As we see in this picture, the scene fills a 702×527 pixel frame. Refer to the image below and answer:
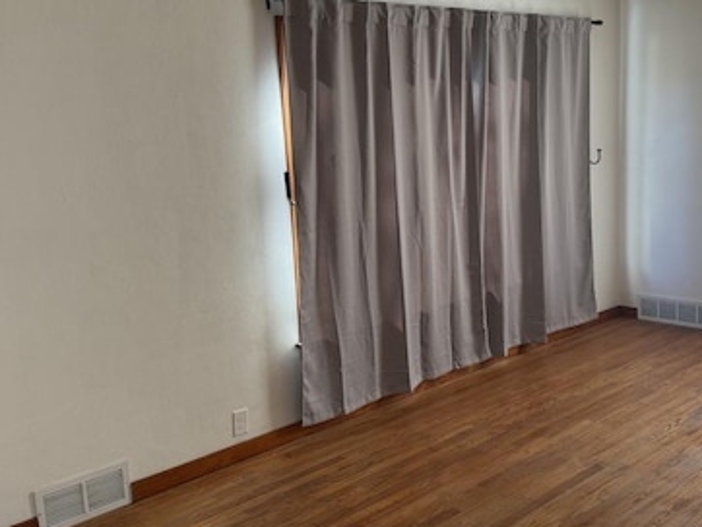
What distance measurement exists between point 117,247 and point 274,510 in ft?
4.23

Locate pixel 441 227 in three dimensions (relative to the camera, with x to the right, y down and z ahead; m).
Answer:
(0.52, -0.21, 4.86)

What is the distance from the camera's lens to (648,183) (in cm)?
605

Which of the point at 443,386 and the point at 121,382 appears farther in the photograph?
the point at 443,386

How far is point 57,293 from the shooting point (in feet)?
11.5

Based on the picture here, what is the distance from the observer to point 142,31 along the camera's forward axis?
368cm

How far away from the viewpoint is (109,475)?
370 cm

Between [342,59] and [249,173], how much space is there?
0.77 m

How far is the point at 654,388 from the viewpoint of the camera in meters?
4.70

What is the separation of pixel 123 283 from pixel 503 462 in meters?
1.87

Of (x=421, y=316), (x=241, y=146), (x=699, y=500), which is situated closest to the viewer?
(x=699, y=500)

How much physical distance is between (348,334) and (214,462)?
0.93 metres

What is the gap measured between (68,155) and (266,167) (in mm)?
961

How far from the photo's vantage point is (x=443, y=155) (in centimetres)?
483

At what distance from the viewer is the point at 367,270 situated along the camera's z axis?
448 cm

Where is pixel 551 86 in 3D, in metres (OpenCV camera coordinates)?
(1.31, -1.16, 5.44)

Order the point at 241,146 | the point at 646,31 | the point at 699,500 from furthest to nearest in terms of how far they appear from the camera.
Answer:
the point at 646,31, the point at 241,146, the point at 699,500

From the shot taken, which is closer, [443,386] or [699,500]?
[699,500]

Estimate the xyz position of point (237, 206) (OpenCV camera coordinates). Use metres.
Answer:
(-0.53, -0.27, 4.05)

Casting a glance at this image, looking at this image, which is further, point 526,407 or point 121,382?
point 526,407

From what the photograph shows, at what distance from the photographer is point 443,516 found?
3.41 metres

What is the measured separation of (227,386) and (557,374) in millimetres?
2070

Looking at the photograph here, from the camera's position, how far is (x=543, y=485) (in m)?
3.59
